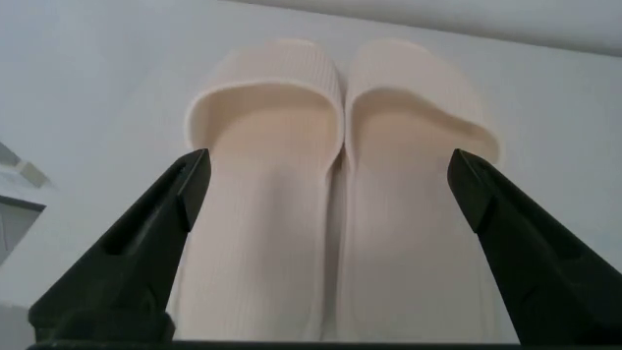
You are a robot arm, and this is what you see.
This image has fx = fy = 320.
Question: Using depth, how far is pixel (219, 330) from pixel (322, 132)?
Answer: ~14.2cm

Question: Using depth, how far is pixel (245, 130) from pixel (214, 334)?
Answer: ~13.4cm

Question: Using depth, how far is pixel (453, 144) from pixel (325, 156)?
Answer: ~9.4cm

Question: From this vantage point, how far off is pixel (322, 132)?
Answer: ~23.1cm

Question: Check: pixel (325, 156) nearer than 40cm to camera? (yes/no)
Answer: yes

